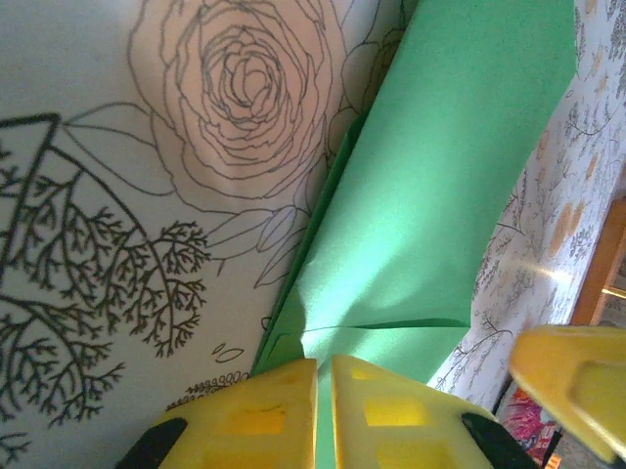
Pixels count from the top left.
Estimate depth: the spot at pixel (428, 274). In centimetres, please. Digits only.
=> 11.7
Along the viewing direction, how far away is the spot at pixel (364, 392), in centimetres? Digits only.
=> 7.2
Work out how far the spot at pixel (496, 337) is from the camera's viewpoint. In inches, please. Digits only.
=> 8.5
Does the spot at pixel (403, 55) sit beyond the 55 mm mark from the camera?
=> yep
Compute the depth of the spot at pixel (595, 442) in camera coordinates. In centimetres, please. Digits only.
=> 15.0
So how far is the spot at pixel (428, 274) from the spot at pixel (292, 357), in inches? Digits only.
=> 2.1
